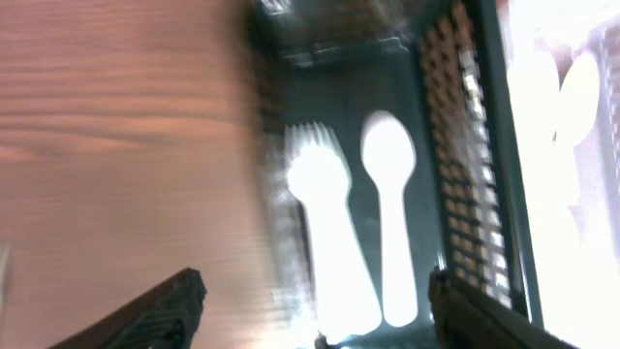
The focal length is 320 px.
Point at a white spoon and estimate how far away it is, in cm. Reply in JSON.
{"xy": [389, 213], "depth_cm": 24.2}
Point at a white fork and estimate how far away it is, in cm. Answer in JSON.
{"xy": [329, 237], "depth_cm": 24.5}
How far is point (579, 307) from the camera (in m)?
0.250
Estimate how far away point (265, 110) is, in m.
0.239
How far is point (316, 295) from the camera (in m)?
0.248
